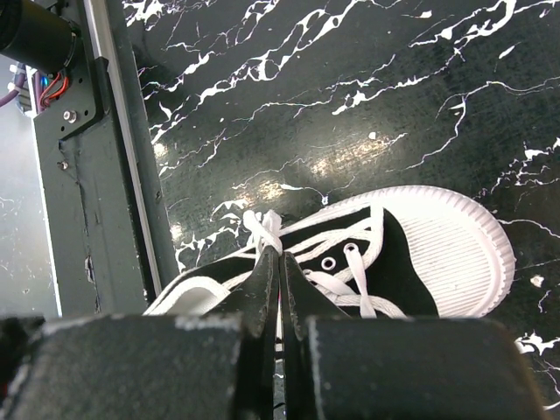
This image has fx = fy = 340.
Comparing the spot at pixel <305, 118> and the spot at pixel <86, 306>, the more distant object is the spot at pixel <86, 306>.
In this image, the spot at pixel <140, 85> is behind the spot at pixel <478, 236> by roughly 6.7 inches.
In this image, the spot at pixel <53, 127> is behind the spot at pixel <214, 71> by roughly 3.1 inches.
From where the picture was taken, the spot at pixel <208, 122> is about 12.1 inches away.
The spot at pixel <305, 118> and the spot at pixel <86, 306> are 11.4 inches apart.
